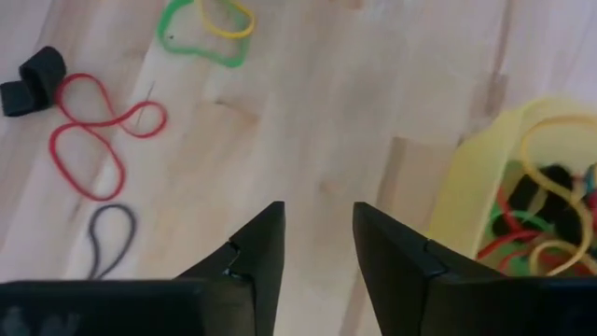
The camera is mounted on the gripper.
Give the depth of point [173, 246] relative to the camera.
19.3 cm
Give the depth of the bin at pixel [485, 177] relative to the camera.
14.4 cm
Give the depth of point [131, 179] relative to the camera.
19.7 cm
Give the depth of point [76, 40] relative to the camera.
20.7 cm
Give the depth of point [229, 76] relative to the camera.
20.5 cm
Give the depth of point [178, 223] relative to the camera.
19.5 cm
